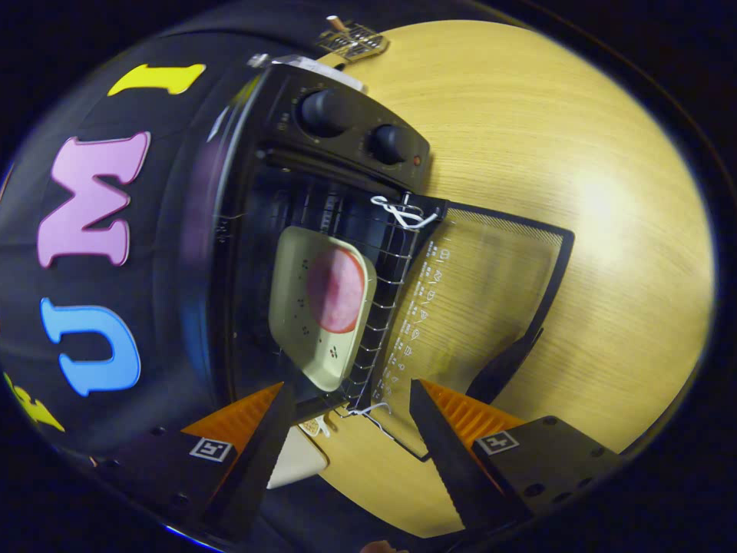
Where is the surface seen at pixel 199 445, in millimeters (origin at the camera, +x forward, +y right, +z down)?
(54, -59, 70)

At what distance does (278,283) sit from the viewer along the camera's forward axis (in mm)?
249

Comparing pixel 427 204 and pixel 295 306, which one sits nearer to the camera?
pixel 427 204

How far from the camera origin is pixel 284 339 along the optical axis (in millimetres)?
254

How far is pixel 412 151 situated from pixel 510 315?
0.563ft

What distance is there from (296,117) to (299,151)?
2.4 centimetres

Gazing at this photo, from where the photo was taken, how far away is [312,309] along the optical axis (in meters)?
0.228

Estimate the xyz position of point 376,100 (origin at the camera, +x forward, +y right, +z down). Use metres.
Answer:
(0.263, 0.018, -0.278)

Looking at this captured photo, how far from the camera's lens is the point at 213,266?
107 mm

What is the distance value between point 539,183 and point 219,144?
234 millimetres

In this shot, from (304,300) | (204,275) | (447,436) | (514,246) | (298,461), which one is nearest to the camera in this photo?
(447,436)

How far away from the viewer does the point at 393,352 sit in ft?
0.890

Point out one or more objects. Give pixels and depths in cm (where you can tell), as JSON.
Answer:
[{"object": "cream tray", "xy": [321, 316], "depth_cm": 22.0}, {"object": "wire rack", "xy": [386, 307]}, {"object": "black toaster oven", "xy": [340, 146], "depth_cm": 13.3}, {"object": "light wooden table", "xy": [578, 192]}, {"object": "peg", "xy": [351, 38]}]

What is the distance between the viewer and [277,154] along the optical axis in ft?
0.370

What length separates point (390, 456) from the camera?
0.265 meters

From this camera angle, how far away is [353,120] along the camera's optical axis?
0.121 m

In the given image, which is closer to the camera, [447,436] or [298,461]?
[447,436]

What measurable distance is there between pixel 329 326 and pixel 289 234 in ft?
0.366
